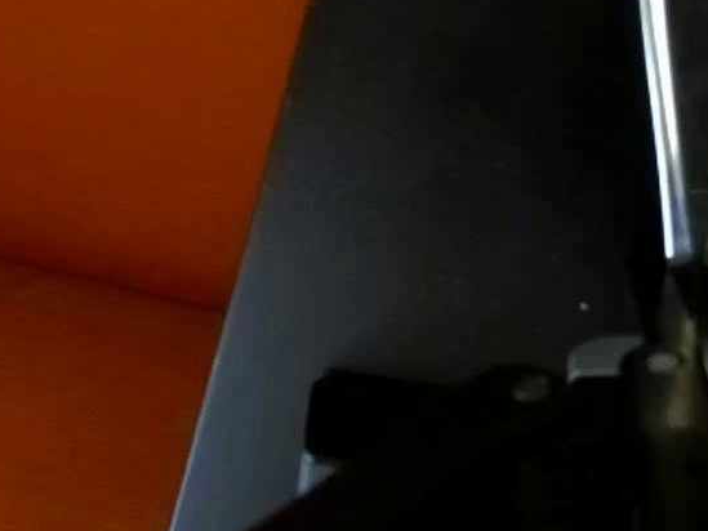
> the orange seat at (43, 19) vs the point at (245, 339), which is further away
The orange seat at (43, 19)
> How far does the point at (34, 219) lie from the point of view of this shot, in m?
0.706 m
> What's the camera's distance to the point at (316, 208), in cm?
17.2 cm
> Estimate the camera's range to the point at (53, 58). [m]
0.647 m
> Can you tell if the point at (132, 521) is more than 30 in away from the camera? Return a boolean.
False
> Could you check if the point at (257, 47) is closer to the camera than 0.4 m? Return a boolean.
False
